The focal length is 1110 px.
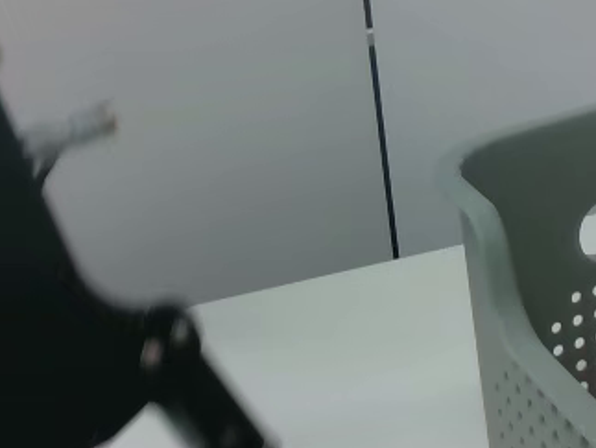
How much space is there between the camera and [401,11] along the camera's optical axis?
0.901 metres

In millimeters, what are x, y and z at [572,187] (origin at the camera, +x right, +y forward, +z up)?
(105, 429, 14)

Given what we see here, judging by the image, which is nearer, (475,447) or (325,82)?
(475,447)

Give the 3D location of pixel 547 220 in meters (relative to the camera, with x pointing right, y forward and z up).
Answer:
(0.096, 0.429, 0.001)

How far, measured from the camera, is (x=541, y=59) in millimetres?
894

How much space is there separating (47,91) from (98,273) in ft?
0.522

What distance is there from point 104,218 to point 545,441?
625 millimetres

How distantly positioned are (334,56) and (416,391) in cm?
37.5

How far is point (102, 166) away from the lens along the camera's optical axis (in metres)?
0.905

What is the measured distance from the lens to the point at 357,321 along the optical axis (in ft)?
2.308

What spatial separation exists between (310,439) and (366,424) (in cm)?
3.1

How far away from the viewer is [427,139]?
94.0 cm

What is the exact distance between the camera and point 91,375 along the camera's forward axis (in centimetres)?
33.6

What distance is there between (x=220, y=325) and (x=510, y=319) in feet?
1.321

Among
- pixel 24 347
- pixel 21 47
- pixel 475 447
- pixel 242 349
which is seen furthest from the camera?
pixel 21 47

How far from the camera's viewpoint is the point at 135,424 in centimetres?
62.7

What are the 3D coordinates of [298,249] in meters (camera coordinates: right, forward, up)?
(0.000, 0.962, -0.022)

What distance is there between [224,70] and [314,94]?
7.7cm

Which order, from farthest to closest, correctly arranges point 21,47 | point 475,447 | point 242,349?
point 21,47 → point 242,349 → point 475,447

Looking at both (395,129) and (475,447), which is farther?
(395,129)

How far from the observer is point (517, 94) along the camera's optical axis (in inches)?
35.84

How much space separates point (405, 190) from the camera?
3.152 feet

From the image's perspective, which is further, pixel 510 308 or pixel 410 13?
pixel 410 13
